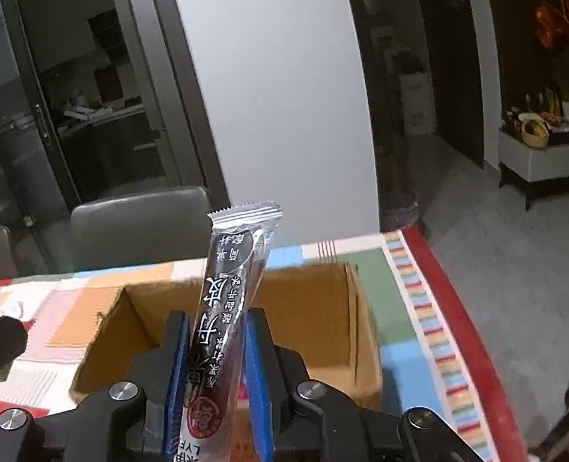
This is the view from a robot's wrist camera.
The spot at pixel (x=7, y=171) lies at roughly 1475 millimetres from the camera.
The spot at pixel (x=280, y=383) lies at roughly 83 millimetres from the camera.
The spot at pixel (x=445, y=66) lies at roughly 2707 millimetres from the camera.
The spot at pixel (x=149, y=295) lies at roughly 357 millimetres from the camera.
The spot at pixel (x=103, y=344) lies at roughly 296 millimetres from the camera.
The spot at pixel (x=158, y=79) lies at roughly 1393 millimetres from the camera.
